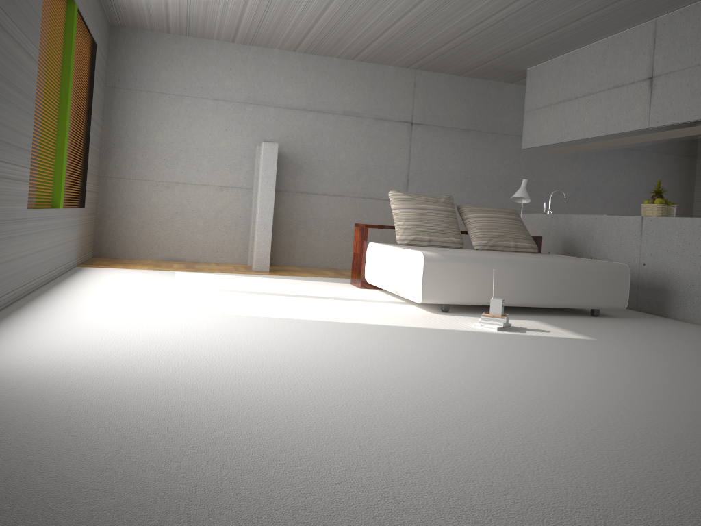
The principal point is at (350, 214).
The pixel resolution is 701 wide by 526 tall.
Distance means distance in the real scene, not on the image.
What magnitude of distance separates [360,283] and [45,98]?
3.57 meters

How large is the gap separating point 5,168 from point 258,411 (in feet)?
8.41

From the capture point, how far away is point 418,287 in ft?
17.0

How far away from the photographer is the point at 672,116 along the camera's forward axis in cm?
619

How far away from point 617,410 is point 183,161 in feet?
22.8

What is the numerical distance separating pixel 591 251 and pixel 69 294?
568cm

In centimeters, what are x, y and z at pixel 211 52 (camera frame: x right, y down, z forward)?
(-197, -229, 854)

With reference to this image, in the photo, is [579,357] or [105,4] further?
[105,4]

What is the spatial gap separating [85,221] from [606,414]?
6351 mm

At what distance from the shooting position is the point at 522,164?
9925 mm

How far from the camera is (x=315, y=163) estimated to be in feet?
29.5

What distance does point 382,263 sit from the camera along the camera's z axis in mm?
6117

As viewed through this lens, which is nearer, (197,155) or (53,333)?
(53,333)

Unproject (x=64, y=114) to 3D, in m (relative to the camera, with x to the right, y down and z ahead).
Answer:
(-2.67, -0.94, 5.65)

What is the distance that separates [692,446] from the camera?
2286 mm

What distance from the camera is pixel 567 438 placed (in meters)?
2.27

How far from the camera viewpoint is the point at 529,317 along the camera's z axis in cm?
540

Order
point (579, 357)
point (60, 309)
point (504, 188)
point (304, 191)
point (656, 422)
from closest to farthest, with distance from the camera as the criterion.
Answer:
point (656, 422) < point (579, 357) < point (60, 309) < point (304, 191) < point (504, 188)

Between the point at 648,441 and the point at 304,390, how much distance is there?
1.39 meters

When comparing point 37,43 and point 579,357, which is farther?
point 37,43

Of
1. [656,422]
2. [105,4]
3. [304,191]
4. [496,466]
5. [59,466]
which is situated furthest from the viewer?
[304,191]

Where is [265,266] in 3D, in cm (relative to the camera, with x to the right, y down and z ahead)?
(-110, 67, 784)

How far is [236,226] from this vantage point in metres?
8.67
